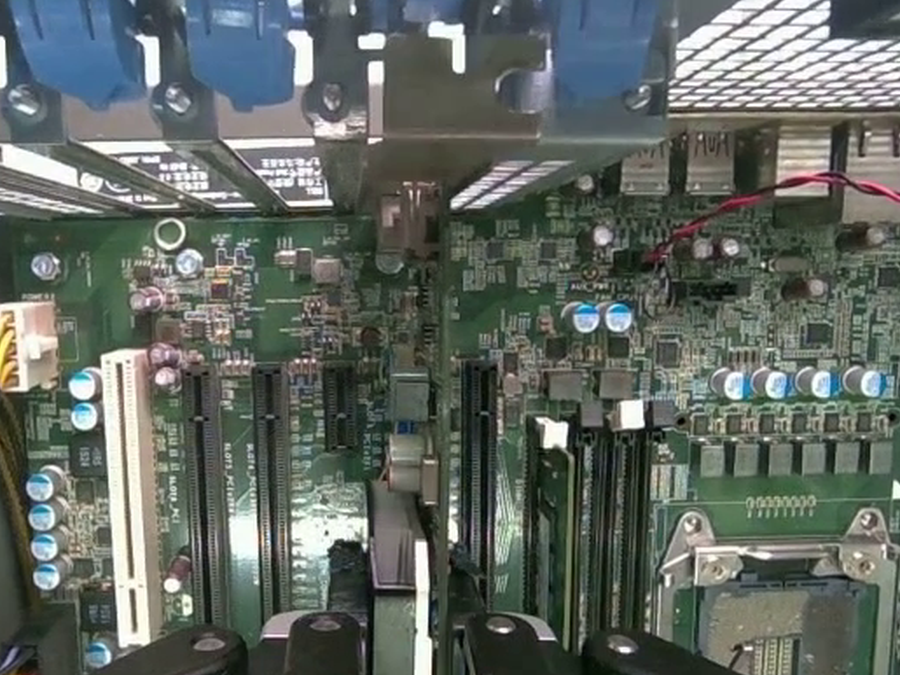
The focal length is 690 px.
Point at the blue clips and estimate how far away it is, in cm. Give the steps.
Position in the image: (72, 34)
Edge pixels: (23, 52), (130, 28)
Size in pixels = √((130 - 23)² + (52 - 28)²) = 110 px
True size ≈ 1.2 cm
Depth = focal length × true size / size in pixels = 690 × 1.2 / 110 = 7.5 cm
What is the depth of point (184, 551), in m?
0.209
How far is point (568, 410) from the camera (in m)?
0.206
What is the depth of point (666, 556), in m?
0.212
